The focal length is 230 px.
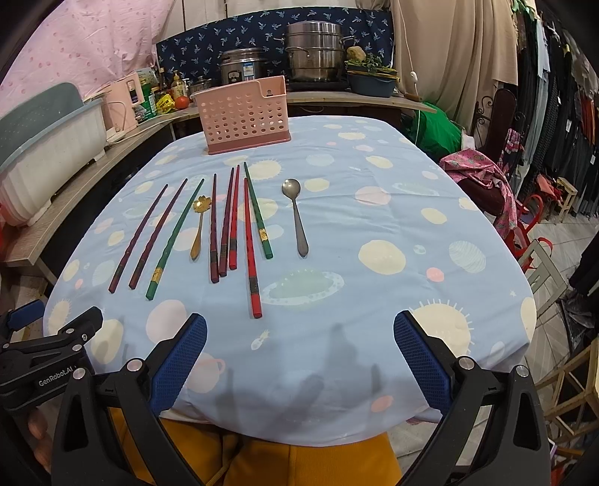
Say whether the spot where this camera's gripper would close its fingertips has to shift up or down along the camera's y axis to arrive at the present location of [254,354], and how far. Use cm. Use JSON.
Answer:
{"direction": "down", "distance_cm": 4.2}

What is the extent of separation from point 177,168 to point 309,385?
47.8 centimetres

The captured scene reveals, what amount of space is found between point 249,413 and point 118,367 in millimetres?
136

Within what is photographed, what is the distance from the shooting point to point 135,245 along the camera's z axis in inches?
10.33

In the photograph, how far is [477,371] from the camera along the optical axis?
55 millimetres

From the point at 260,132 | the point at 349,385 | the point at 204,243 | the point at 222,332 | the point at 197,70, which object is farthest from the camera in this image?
the point at 197,70

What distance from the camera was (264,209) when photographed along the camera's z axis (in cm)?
28.8

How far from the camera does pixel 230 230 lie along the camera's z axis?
0.262m

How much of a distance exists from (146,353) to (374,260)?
23.4cm

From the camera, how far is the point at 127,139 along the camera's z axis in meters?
0.526

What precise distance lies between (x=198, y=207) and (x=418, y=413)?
13.54 inches

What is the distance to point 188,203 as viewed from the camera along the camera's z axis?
0.312 m

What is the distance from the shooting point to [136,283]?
0.215m

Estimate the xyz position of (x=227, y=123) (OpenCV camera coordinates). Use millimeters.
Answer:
(-154, -266, 415)

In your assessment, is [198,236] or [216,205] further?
[216,205]

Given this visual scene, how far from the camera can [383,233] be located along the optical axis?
0.245 m

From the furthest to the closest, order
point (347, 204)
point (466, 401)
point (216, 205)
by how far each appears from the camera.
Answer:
1. point (216, 205)
2. point (347, 204)
3. point (466, 401)

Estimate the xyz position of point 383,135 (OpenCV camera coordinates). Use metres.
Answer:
(0.194, -0.272, 0.474)

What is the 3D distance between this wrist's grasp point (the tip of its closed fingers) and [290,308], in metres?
0.063

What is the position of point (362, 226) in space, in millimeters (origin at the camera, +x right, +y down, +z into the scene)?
(69, -28, 254)

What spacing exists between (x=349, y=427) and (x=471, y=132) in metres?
1.632

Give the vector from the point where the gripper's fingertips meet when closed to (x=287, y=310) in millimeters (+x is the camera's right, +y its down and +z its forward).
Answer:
(-12, 13, 60)

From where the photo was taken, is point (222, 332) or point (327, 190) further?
point (327, 190)

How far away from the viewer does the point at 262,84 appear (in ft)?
1.333

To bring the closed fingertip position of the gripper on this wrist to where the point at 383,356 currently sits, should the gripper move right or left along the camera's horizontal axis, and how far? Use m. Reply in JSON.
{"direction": "right", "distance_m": 0.061}

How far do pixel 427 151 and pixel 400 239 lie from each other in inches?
39.95

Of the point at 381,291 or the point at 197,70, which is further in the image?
the point at 197,70
